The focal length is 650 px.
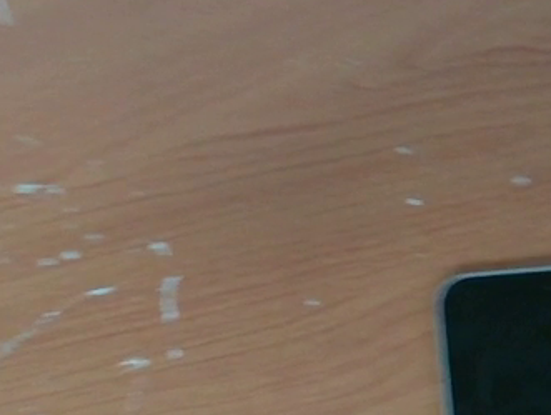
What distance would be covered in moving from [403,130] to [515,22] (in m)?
0.07

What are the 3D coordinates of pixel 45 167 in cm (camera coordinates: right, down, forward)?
(-11.4, -2.0, 32.0)

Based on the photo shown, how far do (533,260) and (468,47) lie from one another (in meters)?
0.10

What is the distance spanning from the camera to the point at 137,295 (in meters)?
0.29

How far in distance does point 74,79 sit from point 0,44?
52mm

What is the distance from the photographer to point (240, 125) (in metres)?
0.30

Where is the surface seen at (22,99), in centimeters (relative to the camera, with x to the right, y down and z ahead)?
(-13.0, -5.5, 33.4)

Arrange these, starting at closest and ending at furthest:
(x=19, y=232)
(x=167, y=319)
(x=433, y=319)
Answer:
(x=433, y=319)
(x=167, y=319)
(x=19, y=232)

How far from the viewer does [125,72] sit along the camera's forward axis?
1.063ft

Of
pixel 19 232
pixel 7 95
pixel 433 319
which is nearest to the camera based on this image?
pixel 433 319

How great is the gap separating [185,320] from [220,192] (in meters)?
0.06

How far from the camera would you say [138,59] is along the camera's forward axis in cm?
32.4

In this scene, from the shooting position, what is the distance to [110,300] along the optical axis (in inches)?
11.55

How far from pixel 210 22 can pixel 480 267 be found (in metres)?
0.17

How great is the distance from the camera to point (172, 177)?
0.996ft

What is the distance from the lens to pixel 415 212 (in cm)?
27.5

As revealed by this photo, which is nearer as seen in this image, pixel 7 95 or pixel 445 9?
pixel 445 9

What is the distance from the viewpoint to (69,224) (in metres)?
0.31

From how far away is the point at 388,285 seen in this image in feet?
0.88

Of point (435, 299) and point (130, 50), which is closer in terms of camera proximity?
point (435, 299)

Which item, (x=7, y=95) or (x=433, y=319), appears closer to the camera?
(x=433, y=319)

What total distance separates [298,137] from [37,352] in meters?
0.16

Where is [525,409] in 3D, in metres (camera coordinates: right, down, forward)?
(0.093, 0.075, 0.240)
